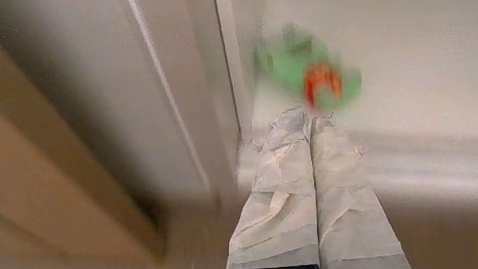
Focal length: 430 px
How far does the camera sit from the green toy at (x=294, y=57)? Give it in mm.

The depth is 735 millimetres.

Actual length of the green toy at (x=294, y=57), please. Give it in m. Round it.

About 0.17 metres, I think.

